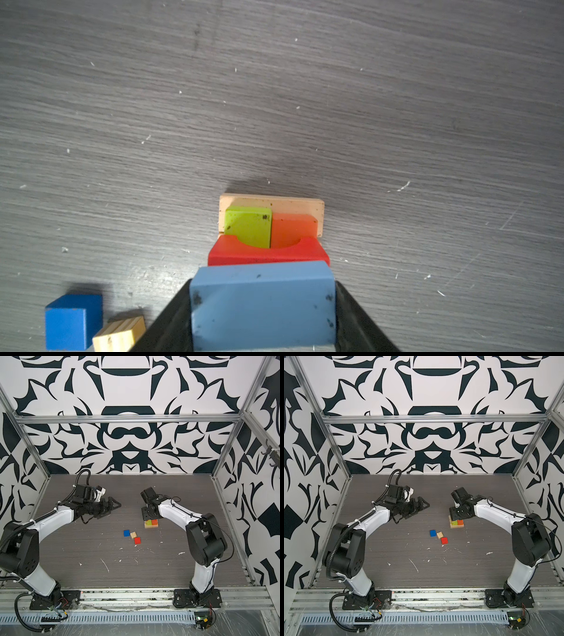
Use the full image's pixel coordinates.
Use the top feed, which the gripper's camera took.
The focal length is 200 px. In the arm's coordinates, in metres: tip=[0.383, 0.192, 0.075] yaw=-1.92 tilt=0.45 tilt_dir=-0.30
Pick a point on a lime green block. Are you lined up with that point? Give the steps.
Lime green block: at (248, 225)
Where the gripper would land: (272, 243)
Offset right in the image ≈ -0.014 m
Offset up in the image ≈ 0.021 m
Image right, in the arm's axes = (cos(yaw), sin(yaw)) = (cos(-1.92), sin(-1.92)) = (-0.342, -0.940)
Image up, in the arm's axes = (-sin(yaw), cos(yaw)) = (0.940, -0.342)
Move = offset right * image right + offset up * image up = -0.014 * (-0.342, -0.940) + 0.021 * (0.940, -0.342) = (0.025, 0.006) m
Goal = tip + move = (0.383, 0.192) + (0.025, 0.006) = (0.408, 0.198) m
Length of the move = sqrt(0.025^2 + 0.006^2) = 0.026 m
Lined up (within 0.02 m)? 0.026 >= 0.02, so no
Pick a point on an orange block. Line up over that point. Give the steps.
Orange block: at (293, 227)
Where the gripper would land: (272, 243)
Offset right in the image ≈ 0.014 m
Offset up in the image ≈ 0.020 m
Image right, in the arm's axes = (cos(yaw), sin(yaw)) = (cos(-1.92), sin(-1.92)) = (-0.342, -0.940)
Image up, in the arm's axes = (-sin(yaw), cos(yaw)) = (0.940, -0.342)
Move = offset right * image right + offset up * image up = 0.014 * (-0.342, -0.940) + 0.020 * (0.940, -0.342) = (0.014, -0.020) m
Goal = tip + move = (0.383, 0.192) + (0.014, -0.020) = (0.397, 0.172) m
Length of the move = sqrt(0.014^2 + (-0.020)^2) = 0.024 m
Lined up to begin with (within 0.02 m)? 0.024 >= 0.02, so no
